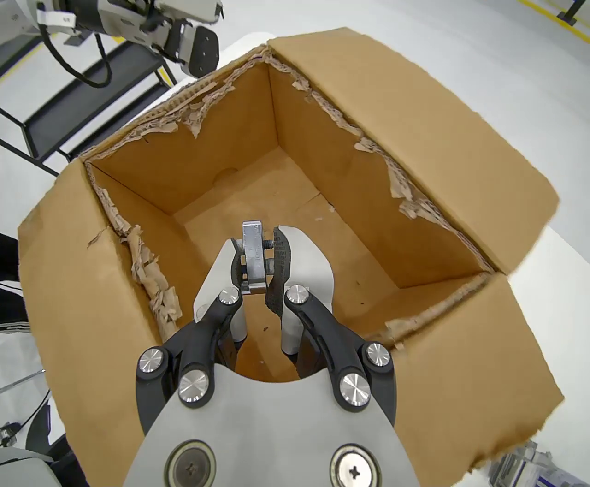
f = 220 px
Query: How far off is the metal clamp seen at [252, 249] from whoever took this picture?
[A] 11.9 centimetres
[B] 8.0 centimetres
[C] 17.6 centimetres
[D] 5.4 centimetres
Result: A
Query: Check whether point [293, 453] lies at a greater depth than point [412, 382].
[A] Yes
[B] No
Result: B
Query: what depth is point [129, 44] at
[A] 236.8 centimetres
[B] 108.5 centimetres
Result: B
